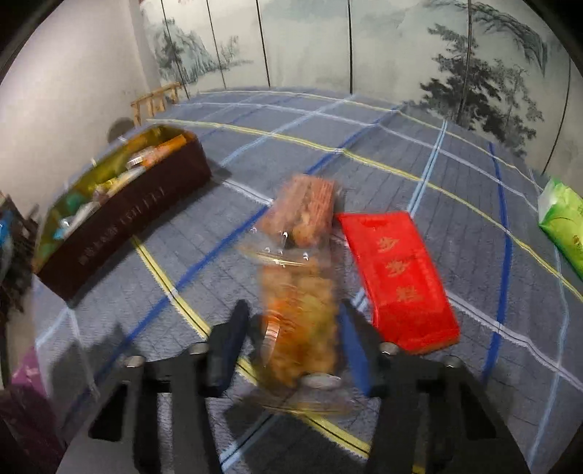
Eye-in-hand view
> Is the gap between the camera and the red packet at <397, 277> smaller than 2.2 inches?
No
> From the camera, how far is the surface at <331, 158>?
Seen from the camera, the surface at <331, 158> lies at a depth of 9.0 inches.
> Depth estimate for the surface at <234, 290>, please.
From the look of it, the surface at <234, 290> is 5.6 inches from the camera.
> Depth estimate for the surface at <189, 87>, please.
The surface at <189, 87> lies at roughly 55.0 inches from the camera.
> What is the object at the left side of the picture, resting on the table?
A dark brown open box holding assorted items
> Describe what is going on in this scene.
A black gripper is reaching over a table covered with a dark grey striped cloth, with a clear packet of brown contents between its fingers. Other packets lie nearby, and a dark brown box of assorted items sits on the table. Behind the table is a pale wall with pictures of trees on it.
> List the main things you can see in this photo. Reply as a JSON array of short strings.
["black gripper fingers", "clear packet with brown contents", "smaller clear and brown packet", "red packet", "green packet", "dark brown box with items inside", "striped tablecloth", "wall with tree pictures"]
